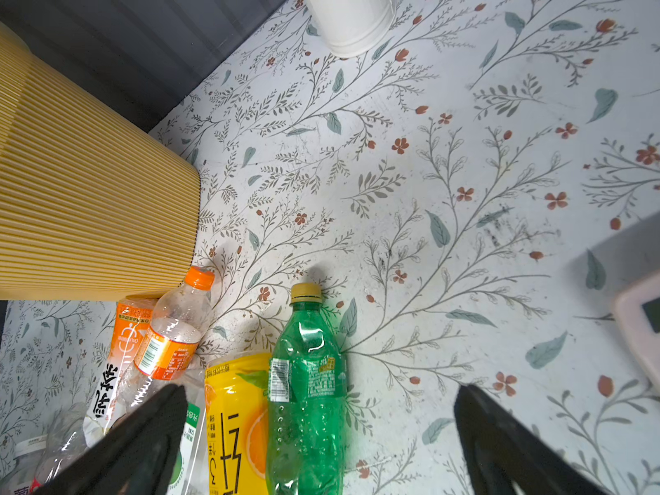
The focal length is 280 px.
What is the distance between the camera and point 248,87? Measure in cm. Answer in JSON. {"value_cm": 41.2}
What is the distance between the camera and point 498,474? Measure in cm. Answer in JSON. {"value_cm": 8.1}
What is the distance between the camera and point 495,96? Measure in cm. Answer in JSON. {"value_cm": 25.1}
What is the distance between the camera and point 74,230? Measure in cm. Answer in JSON. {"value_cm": 25.7}
What is the distance between the camera and point 433,78? Measure in cm. Answer in JSON. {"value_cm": 28.2}
What is the distance between the camera and point 355,236? Measure in cm. Answer in JSON. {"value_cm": 28.2}
Give the depth of point 27,292 relative to the camera. Measure in cm. Answer in JSON. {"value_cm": 26.5}
